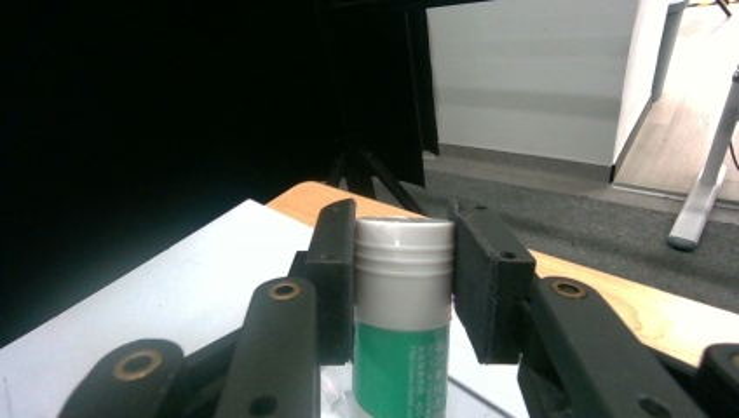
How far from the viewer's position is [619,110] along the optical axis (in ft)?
4.299

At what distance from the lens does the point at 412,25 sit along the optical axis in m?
1.543

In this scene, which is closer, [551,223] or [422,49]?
[551,223]

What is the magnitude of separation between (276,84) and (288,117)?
105 mm

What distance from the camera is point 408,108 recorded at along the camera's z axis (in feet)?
4.218

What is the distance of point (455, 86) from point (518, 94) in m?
0.280

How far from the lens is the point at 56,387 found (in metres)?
0.315

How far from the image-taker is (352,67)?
4.183ft

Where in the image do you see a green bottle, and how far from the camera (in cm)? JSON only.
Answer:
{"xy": [401, 347], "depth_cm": 9.0}

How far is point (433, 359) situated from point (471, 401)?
0.583 ft

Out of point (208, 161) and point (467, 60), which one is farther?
point (467, 60)

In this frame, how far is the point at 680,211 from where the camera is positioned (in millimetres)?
1204

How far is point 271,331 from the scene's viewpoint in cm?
5.9

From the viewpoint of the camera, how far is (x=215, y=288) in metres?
0.382

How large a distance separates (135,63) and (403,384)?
36.72 inches

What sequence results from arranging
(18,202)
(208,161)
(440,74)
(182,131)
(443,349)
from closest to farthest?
(443,349), (18,202), (182,131), (208,161), (440,74)

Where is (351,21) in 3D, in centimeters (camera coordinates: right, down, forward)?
(-5.5, -58.7, 118.6)

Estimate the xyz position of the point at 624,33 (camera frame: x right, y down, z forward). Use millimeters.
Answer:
(808, -551, 1186)
